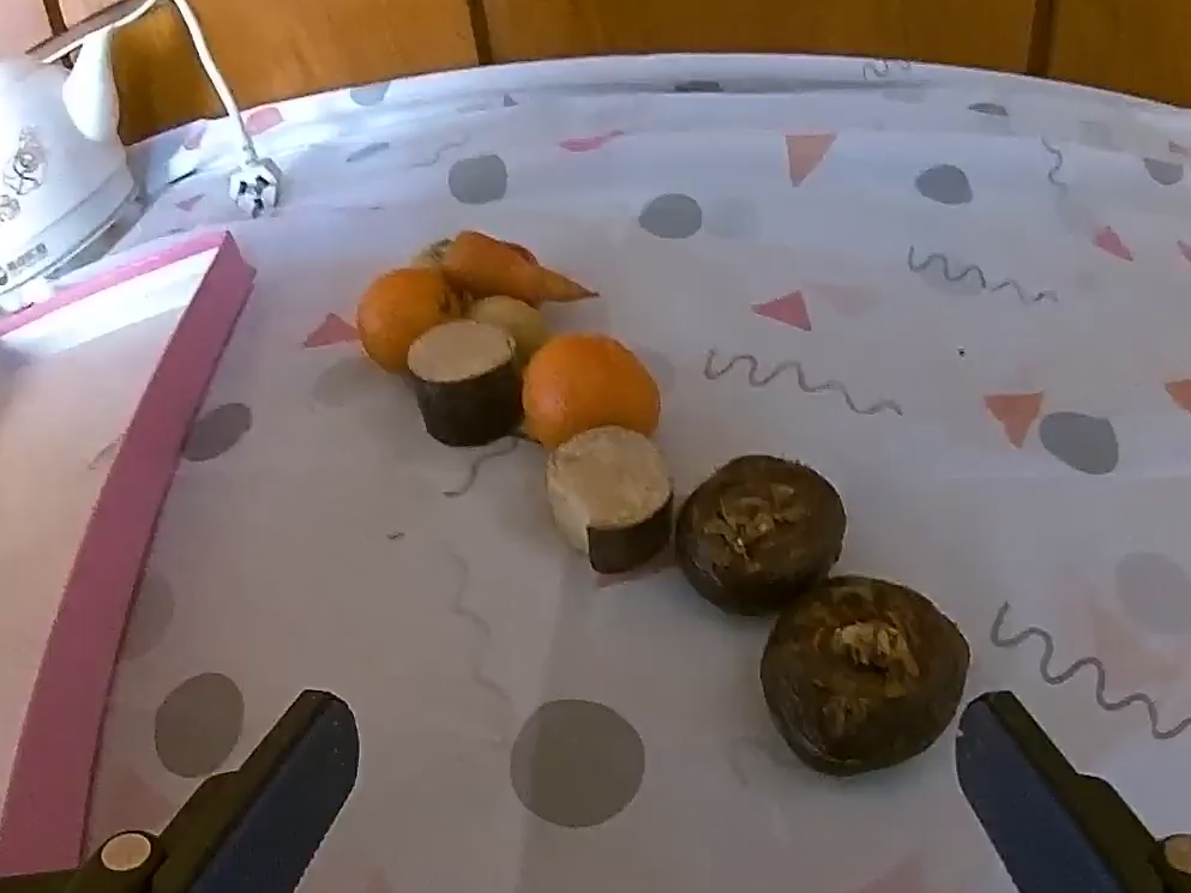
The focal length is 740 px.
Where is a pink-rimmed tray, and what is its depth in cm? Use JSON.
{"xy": [102, 362], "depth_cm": 28.0}
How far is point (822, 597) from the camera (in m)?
0.160
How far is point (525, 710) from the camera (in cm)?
16.5
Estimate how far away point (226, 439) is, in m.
0.235
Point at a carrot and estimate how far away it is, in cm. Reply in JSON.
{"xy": [481, 265], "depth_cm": 24.6}
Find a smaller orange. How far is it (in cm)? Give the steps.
Position in the image: (582, 384)
Edge pixels: (524, 395), (652, 378)
Apparent size = sqrt((652 - 524)**2 + (395 - 378)**2) = 129 px
Physical size ~ 3.7 cm
Depth = focal length * physical size / apparent size = 740 * 3.7 / 129 = 21.2 cm
